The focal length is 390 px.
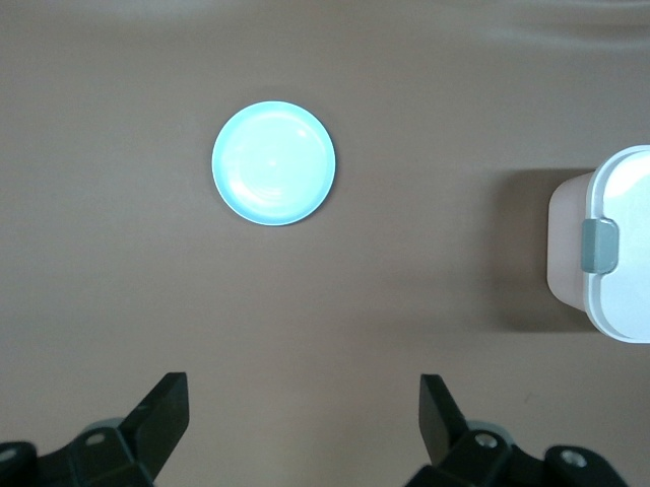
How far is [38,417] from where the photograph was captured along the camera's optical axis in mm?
627

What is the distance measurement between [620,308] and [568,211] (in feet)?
0.477

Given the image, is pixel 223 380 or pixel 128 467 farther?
pixel 223 380

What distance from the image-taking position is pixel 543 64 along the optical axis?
603 mm

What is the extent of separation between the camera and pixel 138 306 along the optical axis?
2.031 feet

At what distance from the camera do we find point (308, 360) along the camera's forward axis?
625mm

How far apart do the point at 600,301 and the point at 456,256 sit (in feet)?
0.666

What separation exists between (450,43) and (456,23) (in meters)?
0.031

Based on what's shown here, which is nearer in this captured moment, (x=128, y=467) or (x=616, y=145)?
(x=128, y=467)

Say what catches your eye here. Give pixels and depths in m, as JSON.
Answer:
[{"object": "blue plate", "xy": [273, 161], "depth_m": 0.605}]

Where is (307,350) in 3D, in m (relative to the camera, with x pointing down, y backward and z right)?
(0.163, -0.624, -0.033)

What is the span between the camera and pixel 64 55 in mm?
598

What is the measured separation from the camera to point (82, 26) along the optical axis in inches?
23.48

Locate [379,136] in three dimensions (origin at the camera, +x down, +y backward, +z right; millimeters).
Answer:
(-172, -608, 79)

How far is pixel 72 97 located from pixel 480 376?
77.6cm

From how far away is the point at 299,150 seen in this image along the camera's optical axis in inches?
23.79

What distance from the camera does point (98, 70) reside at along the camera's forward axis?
600mm
